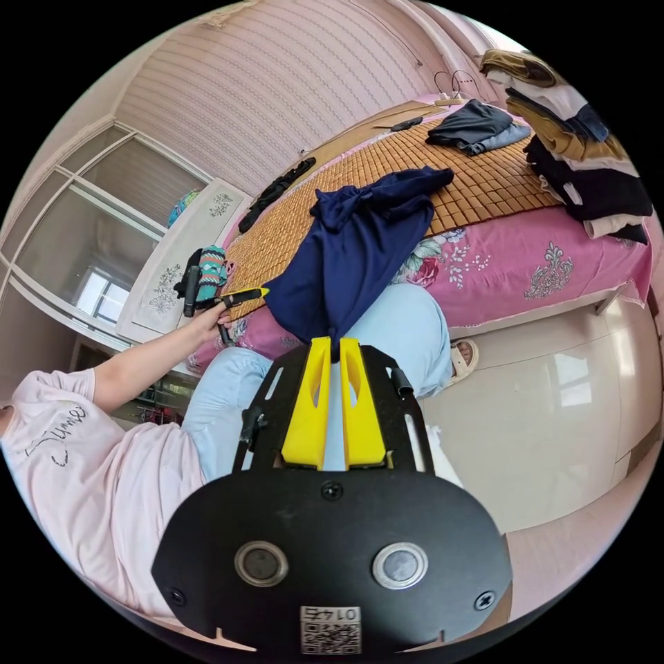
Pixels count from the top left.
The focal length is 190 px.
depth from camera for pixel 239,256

The camera is 0.992 m from pixel 239,256.

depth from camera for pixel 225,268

The camera is 0.883 m from pixel 225,268.

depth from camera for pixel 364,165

The camera is 0.556 m from pixel 364,165.

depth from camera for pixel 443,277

The camera is 0.285 m from pixel 443,277.

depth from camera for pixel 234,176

The camera is 1.468 m from pixel 234,176.

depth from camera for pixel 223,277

The camera is 0.855 m from pixel 223,277.

